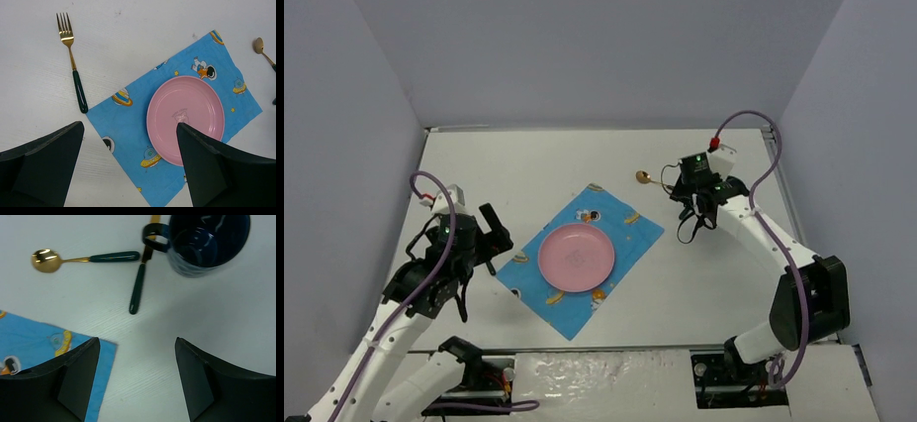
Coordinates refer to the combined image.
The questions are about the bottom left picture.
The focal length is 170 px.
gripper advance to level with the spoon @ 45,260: 19.5 centimetres
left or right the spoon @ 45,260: left
